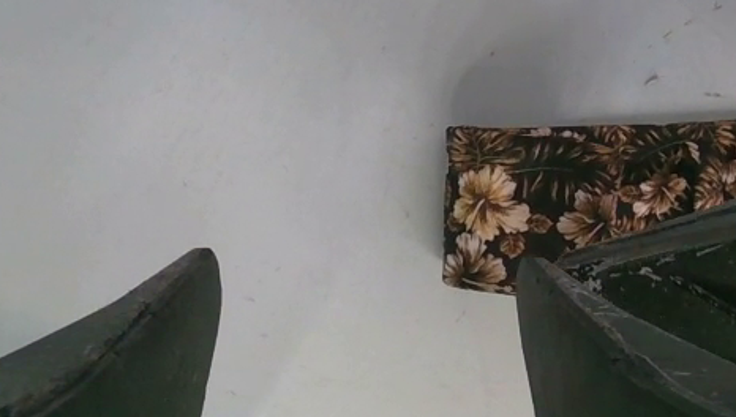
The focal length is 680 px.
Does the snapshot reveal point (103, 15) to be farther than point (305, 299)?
No

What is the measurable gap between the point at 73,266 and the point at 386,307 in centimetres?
11.9

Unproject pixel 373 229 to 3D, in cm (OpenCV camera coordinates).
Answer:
(0.2, 0.8, 26.8)

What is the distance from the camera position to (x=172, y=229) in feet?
0.828

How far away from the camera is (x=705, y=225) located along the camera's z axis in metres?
0.171

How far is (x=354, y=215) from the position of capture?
26.6 centimetres

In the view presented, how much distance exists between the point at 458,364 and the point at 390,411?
0.112 feet

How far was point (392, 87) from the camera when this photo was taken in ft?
0.861

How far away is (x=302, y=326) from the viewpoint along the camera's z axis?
0.268 metres

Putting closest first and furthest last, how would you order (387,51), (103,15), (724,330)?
(724,330) < (103,15) < (387,51)

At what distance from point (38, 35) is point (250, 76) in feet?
0.242

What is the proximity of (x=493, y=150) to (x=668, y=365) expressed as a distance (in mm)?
181

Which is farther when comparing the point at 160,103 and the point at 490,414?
the point at 490,414

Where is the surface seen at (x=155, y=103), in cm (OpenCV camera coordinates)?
(-7.7, -3.8, 24.5)

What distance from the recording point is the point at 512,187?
26.1 centimetres

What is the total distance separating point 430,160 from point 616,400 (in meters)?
0.184

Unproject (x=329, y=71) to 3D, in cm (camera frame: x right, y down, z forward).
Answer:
(-1.5, -5.2, 25.7)

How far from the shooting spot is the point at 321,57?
0.255 m

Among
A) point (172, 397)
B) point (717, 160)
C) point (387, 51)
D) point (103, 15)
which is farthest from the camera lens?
point (717, 160)

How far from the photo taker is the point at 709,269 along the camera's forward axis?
6.51 inches

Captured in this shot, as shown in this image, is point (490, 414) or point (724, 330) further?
point (490, 414)

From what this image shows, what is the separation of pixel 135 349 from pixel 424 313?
0.188 metres

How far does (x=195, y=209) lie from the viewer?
253mm
